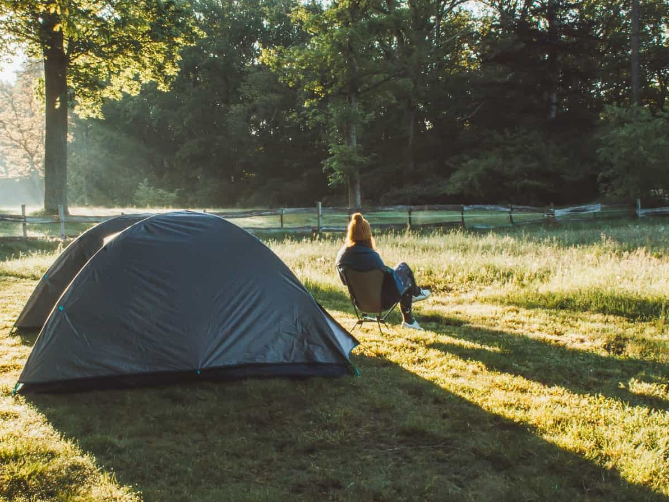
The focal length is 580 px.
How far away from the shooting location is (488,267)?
34.5 feet

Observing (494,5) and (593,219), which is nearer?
(593,219)

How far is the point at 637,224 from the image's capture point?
19.8m

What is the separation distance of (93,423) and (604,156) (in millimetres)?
22574

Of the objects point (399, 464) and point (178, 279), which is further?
point (178, 279)

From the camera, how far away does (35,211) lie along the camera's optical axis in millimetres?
20312

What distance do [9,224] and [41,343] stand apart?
16.2 m

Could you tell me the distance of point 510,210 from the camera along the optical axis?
839 inches

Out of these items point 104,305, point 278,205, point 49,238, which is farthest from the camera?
point 278,205

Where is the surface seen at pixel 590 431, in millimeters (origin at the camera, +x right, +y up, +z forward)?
(1775, -1246, 4132)

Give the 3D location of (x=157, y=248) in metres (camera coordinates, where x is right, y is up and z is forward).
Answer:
(-1.63, 0.02, 5.26)

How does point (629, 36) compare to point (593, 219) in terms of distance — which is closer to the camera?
point (593, 219)

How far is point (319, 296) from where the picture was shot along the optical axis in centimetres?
943

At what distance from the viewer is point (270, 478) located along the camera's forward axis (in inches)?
141

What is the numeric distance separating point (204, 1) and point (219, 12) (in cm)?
127

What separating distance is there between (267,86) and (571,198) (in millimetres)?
19703

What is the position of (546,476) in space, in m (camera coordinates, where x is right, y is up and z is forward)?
(1.26, -1.34, 3.54)

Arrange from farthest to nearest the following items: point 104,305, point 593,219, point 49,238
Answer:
point 593,219 → point 49,238 → point 104,305

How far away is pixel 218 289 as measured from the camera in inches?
204

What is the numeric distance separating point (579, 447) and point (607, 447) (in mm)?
175

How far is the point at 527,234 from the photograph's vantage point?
54.2 feet

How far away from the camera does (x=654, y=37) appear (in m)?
31.8

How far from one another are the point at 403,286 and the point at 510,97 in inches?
1049
